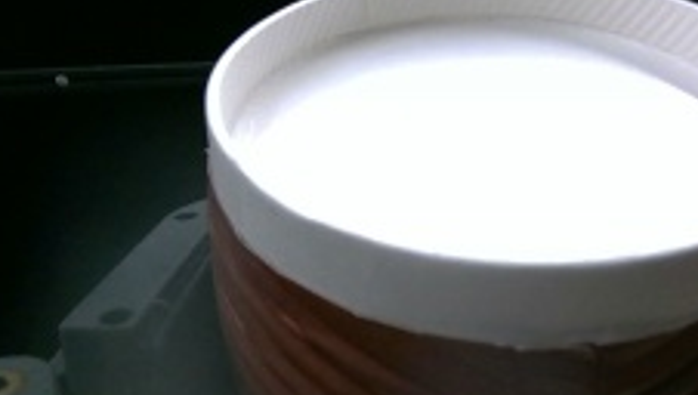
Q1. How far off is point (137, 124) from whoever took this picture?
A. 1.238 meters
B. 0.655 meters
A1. A

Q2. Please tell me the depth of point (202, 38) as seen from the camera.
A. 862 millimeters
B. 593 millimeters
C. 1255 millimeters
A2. C

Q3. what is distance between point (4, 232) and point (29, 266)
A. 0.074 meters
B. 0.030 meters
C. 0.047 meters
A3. A

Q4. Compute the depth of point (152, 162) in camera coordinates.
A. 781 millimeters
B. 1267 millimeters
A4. B

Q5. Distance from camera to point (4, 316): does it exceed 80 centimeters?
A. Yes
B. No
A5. A

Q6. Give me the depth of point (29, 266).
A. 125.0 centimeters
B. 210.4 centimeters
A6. A

